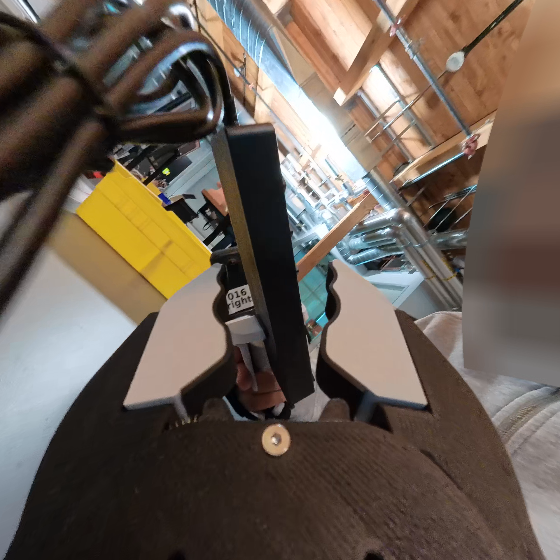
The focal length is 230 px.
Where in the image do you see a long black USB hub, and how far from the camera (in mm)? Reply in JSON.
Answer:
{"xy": [260, 227], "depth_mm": 109}

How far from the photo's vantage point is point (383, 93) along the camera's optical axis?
2712mm

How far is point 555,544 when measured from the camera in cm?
13.7

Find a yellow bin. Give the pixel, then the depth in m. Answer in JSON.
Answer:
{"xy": [136, 221], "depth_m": 0.373}

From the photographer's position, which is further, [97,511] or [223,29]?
[223,29]

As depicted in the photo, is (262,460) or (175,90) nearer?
(262,460)

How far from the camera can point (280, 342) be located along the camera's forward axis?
13.9 centimetres

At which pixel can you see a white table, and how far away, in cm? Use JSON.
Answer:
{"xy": [45, 333], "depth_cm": 15.7}

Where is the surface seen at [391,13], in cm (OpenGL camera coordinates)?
(79.1, 188.3, -166.1)

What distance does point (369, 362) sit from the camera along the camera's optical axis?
71 millimetres

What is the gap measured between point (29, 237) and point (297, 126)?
4.993 m

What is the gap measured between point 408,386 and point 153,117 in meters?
0.105

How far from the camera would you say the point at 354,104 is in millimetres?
3022

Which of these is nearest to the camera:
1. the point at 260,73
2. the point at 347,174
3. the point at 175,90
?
the point at 175,90

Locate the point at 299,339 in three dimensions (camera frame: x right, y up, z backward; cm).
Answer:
(1.2, -3.6, -14.2)

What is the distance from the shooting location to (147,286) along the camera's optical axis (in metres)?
0.374

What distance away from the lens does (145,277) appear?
1.272 feet

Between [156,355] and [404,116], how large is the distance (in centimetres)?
359.4

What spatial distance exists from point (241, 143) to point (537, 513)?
282 mm

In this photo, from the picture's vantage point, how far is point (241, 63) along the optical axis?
4138 mm
